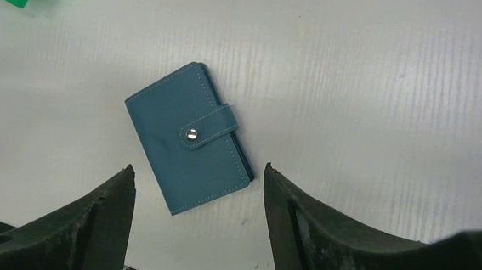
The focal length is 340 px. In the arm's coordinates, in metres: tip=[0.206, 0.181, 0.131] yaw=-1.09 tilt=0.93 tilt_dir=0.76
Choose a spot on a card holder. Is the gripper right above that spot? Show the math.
Card holder: at (184, 125)
Going straight down, the gripper lands at: (258, 158)
Error right in the image ≈ -0.055 m
Error up in the image ≈ 0.027 m
Image right, in the arm's axes = (cos(yaw), sin(yaw)) = (cos(-1.09), sin(-1.09)) = (0.462, -0.887)
Image up, in the arm's axes = (-sin(yaw), cos(yaw)) = (0.887, 0.462)
Move = error right × image right + error up × image up = -0.055 × (0.462, -0.887) + 0.027 × (0.887, 0.462) = (-0.001, 0.061) m
Goal = tip + move = (0.206, 0.181) + (-0.001, 0.061) = (0.205, 0.242) m
Distance to move = √((-0.001)² + 0.061²) = 0.061 m
Lined up (within 0.02 m)? 0.061 ≥ 0.02, so no
